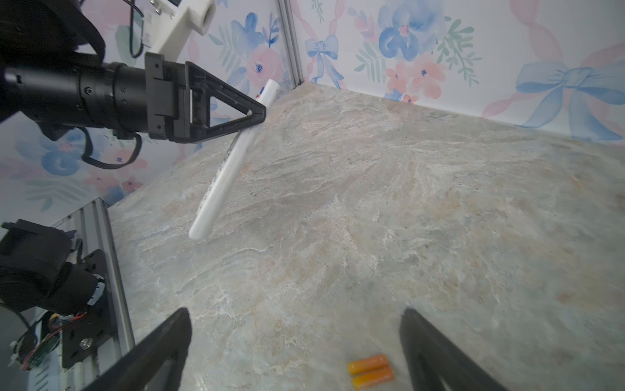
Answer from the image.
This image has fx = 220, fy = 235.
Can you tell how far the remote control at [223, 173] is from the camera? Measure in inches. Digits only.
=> 9.3
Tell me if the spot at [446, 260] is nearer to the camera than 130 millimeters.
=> No.
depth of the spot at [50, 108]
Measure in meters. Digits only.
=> 0.184
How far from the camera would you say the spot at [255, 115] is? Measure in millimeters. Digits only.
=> 225
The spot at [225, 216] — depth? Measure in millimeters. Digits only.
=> 437
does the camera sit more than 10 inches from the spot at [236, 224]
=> Yes.
